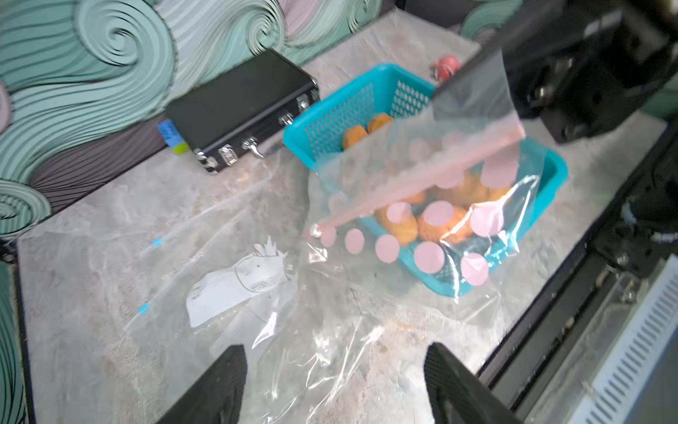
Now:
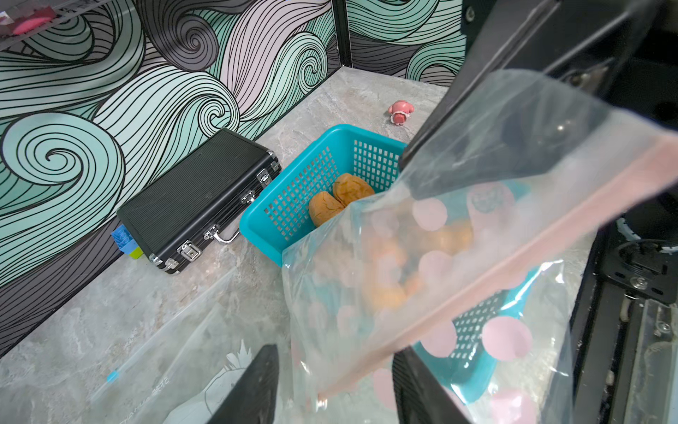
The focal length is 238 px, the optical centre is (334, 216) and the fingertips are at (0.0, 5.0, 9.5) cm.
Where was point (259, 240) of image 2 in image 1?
[298, 150]
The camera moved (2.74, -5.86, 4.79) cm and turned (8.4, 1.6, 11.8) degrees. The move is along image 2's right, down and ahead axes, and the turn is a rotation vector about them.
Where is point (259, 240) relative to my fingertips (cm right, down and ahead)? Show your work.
In image 1: (298, 150)
Lens distortion: small, but non-square pixels can throw off triangulation
Depth ≈ 33.8 cm
Right of the camera ≈ -10.7 cm
Down from the camera ≈ 3.2 cm
Offset = (right, down, depth) - fingertips = (-10.7, 3.2, 33.8) - (0.0, 5.0, 9.5) = (-10.7, -1.8, 24.3) cm
Would the fingertips close on that exact spot? no
